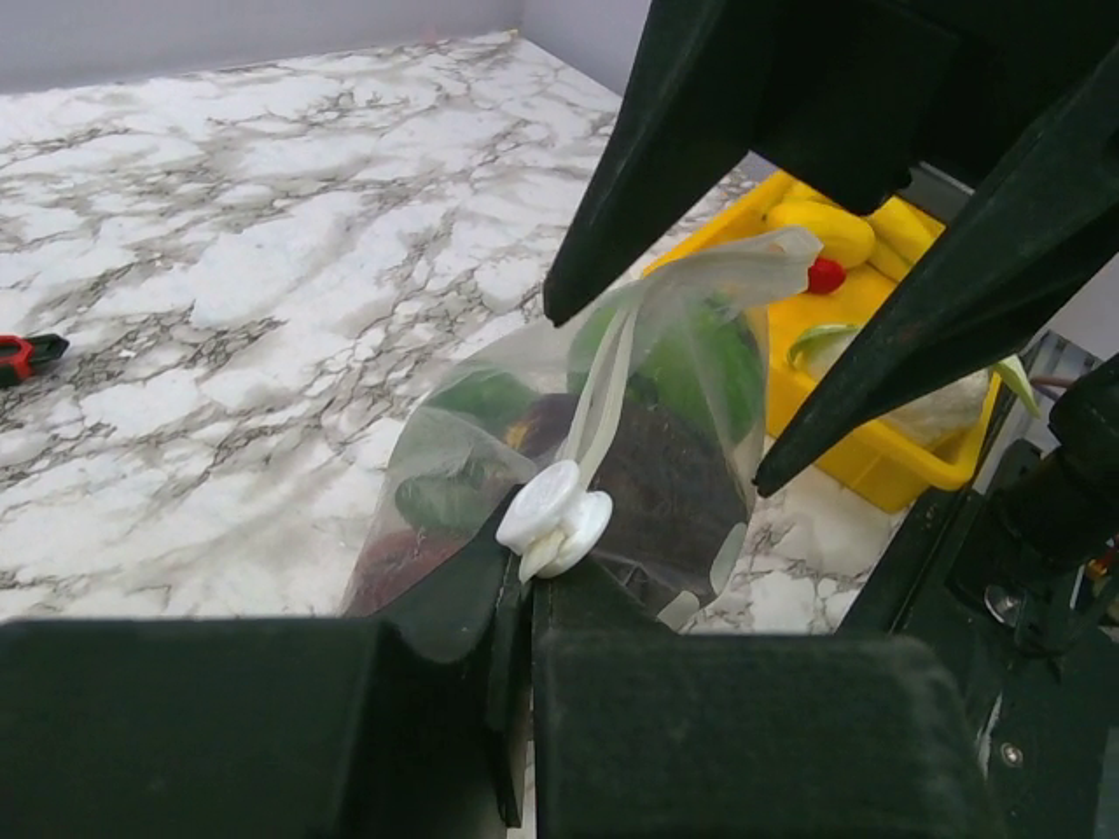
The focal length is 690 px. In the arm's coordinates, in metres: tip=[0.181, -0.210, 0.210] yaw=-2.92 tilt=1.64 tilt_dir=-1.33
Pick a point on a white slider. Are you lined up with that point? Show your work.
White slider: pixel (556, 514)
Spot straight below the gripper: (436, 788)
Gap right in the picture ~ -0.003 m
Gap up in the picture ~ -0.025 m (measured in the arm's xy plane; from this camera angle, the point appears above the landing spot)
Picture right, in the arm's axes = (cos(yaw), sin(yaw)) = (cos(-2.92), sin(-2.92)) = (-0.976, -0.220)
Picture up, in the arm's axes = (-sin(yaw), cos(yaw)) = (0.220, -0.976)
Move = gap right * picture right + gap up * picture up = -0.003 * (-0.976, -0.220) + (-0.025) * (0.220, -0.976) = (-0.003, 0.025) m
Target = tip + move = (0.181, -0.210) + (-0.003, 0.025) = (0.178, -0.185) m
Length of the move = sqrt((-0.003)**2 + 0.025**2) = 0.025 m
Lined up (within 0.02 m)? 0.025 >= 0.02, so no
